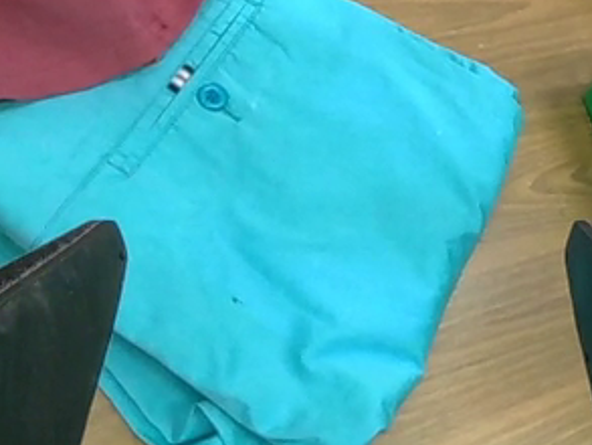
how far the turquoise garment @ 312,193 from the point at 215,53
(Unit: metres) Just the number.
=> 0.096
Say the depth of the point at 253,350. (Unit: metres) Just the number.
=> 0.387
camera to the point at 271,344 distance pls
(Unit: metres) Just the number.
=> 0.392
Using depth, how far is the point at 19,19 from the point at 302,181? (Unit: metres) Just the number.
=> 0.164
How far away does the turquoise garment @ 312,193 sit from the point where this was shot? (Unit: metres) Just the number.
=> 0.431
